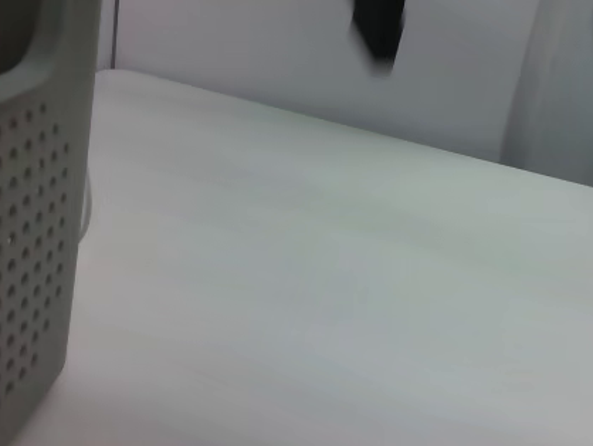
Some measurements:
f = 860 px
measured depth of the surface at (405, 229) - 628 mm
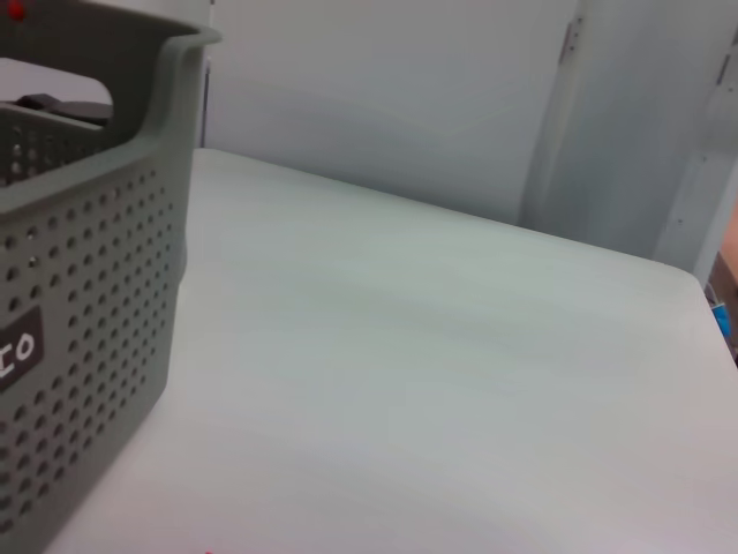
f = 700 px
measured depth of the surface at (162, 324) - 351 mm
